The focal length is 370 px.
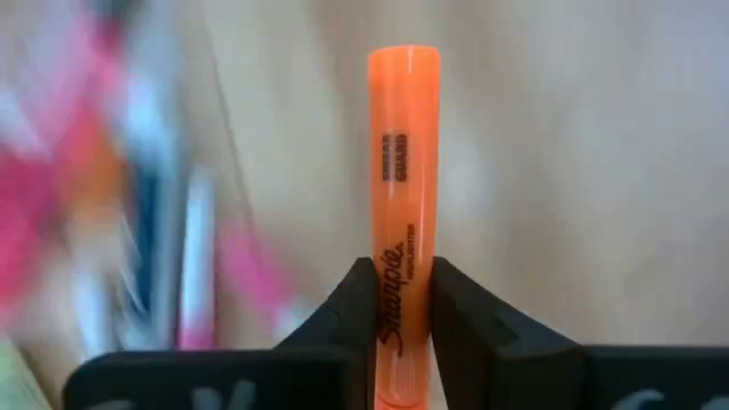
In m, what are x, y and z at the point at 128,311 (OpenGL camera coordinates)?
(-0.096, -0.042, -0.148)

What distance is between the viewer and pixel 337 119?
0.153 meters

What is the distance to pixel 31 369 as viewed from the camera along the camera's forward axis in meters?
0.148

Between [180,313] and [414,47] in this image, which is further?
[180,313]

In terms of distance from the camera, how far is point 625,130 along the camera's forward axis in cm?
15.0

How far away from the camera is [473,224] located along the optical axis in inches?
5.86

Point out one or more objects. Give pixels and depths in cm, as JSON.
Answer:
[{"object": "orange Sharpie highlighter", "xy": [401, 195], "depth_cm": 8.7}]

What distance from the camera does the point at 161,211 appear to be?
150 mm

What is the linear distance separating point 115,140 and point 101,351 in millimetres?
84

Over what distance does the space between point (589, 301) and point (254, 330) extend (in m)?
0.134

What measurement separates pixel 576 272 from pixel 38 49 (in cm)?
24.4

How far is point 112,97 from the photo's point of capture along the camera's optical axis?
154mm

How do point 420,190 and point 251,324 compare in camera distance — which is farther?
point 251,324

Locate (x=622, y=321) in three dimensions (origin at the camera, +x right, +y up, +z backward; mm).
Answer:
(101, -45, -145)

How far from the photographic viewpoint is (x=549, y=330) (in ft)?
0.212

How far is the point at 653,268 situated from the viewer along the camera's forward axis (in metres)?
0.146

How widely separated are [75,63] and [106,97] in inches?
0.81

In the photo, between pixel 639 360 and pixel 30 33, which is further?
pixel 30 33
